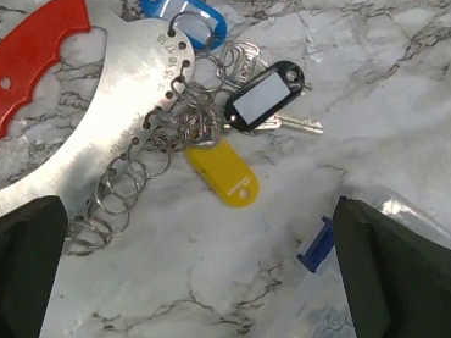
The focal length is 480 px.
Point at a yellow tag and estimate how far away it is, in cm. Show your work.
Location: (220, 165)
Opposite edges: (204, 147), (251, 201)
Apparent size = sqrt((251 - 204)^2 + (201 - 147)^2) = 72 px
Real size: about 3.9 cm
Distance from the camera = focal length * real size / apparent size = 480 * 3.9 / 72 = 26.0 cm
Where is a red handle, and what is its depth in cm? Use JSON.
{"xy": [0, 88], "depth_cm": 24.2}
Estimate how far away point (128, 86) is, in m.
0.25
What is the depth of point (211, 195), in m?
0.26
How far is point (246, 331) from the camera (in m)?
0.27
